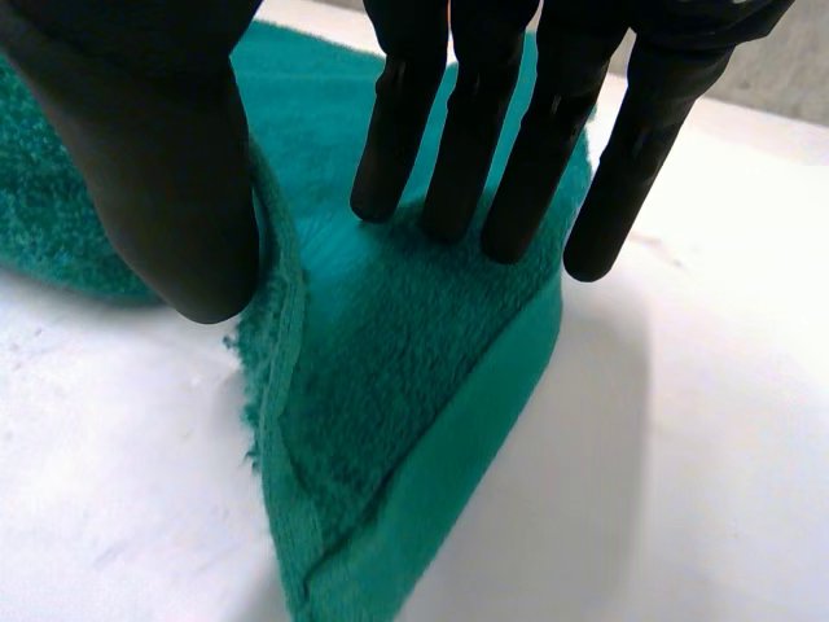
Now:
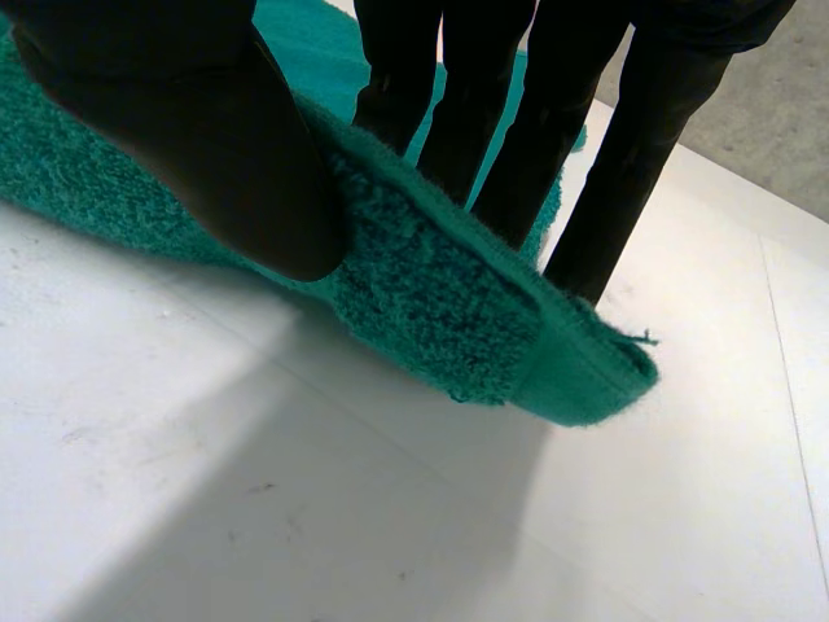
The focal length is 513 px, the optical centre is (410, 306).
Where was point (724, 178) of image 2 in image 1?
[751, 118]
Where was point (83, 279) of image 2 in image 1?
[96, 364]
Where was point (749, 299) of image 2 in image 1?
out of view
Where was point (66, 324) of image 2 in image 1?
[83, 420]
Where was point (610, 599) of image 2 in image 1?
out of view
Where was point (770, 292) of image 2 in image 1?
out of view
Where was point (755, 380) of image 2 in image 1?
out of view
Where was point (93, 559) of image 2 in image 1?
out of view
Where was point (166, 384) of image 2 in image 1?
[208, 468]
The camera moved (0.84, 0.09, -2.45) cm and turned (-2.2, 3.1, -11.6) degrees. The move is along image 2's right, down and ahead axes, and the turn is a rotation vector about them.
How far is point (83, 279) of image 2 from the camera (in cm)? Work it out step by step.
Match in image 1: (96, 364)
Lens distortion: small
Corrected for the turn = (96, 364) rotated by (2.2, -3.1, 11.6) degrees = (54, 277)
Shift in x = 54 - 83 = -29 px
Pixels from centre = 54 - 410 = -356 px
Depth = (focal length * move right - pixels from centre * move ahead) / shift = (513 * 0.84 - (-356) * (-2.45)) / (-29) = (430.92 - 872.2) / (-29) = -441.28 / (-29) = 15.2 cm
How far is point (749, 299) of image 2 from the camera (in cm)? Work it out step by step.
Match in image 1: out of view, so can't triangulate
Estimated depth ≈ 30.4 cm
